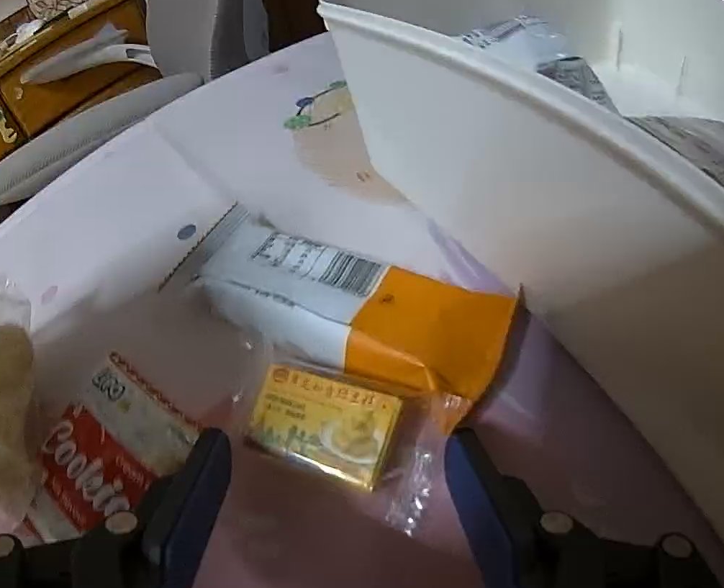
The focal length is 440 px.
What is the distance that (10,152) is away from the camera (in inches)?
26.48

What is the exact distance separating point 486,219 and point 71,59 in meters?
0.884

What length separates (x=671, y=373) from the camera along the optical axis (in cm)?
8.9

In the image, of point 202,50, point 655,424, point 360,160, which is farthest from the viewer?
point 202,50

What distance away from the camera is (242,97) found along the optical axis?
0.293m

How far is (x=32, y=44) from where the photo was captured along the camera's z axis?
23.01 inches

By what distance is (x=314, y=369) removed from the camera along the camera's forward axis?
0.132 m

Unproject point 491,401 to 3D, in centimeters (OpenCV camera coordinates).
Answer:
(4.2, 3.4, 13.3)

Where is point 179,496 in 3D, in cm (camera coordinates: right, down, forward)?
(-3.8, 4.2, 8.0)

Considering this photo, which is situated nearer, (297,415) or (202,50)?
(297,415)

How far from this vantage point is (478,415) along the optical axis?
0.131 m

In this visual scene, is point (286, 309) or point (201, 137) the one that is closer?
point (286, 309)

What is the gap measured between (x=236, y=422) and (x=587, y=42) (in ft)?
1.022

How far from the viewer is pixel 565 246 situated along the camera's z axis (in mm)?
107

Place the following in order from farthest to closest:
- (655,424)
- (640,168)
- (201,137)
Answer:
(201,137) > (655,424) > (640,168)

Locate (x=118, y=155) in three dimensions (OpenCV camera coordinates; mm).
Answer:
(-177, -105, 278)

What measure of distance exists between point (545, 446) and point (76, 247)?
25.6cm

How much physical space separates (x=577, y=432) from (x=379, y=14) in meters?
0.183

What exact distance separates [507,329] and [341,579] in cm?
9.0

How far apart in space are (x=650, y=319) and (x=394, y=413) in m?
0.070

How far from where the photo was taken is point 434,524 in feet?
0.371

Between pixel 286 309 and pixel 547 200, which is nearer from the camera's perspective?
pixel 547 200

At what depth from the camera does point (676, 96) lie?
22.8 cm
